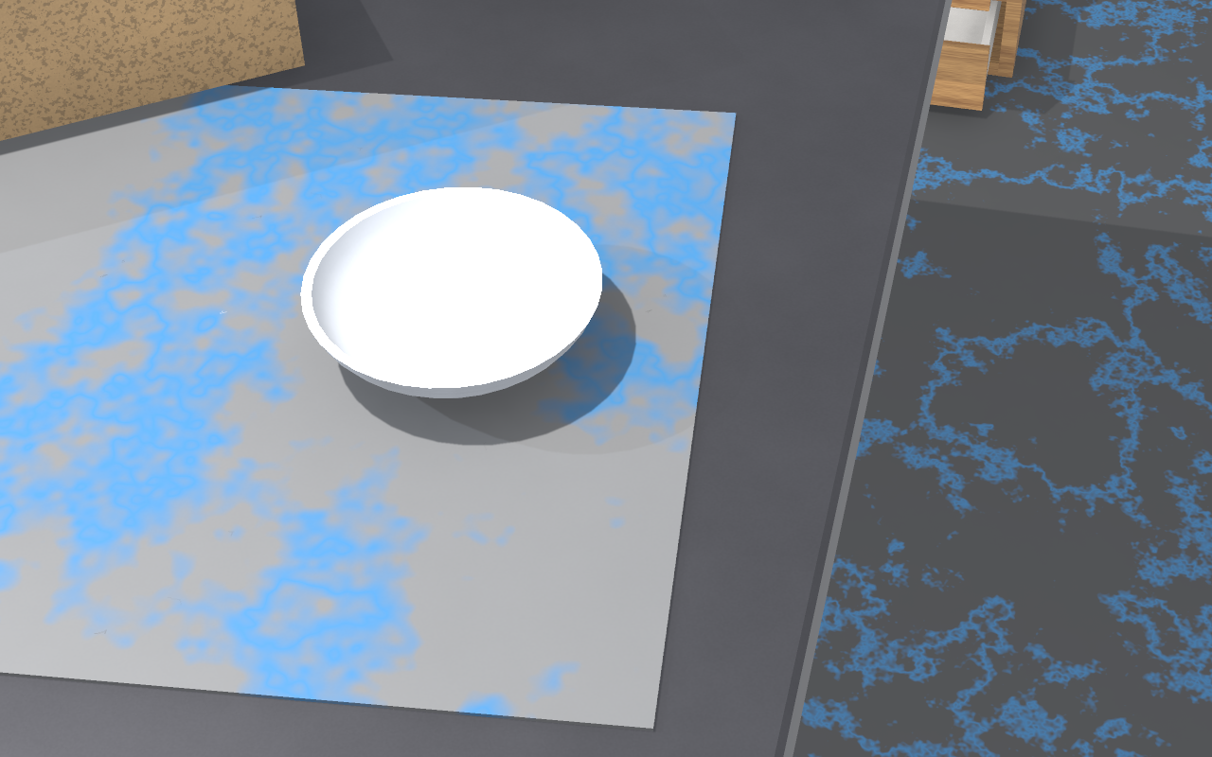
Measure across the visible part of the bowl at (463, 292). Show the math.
Physical span ~ 8.5 cm
Opposite edges: (301, 292), (600, 292)
Span in the image = 600 - 301 = 299 px
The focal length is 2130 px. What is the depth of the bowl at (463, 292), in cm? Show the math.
Distance from the camera = focal length * physical span / span in the image = 2130 * 8.5 / 299 = 60.6 cm
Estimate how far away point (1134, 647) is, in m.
1.69
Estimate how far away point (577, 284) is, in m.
0.61
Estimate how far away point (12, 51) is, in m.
0.67
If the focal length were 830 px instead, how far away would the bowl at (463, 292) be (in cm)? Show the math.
Distance from the camera = focal length * physical span / span in the image = 830 * 8.5 / 299 = 23.6 cm
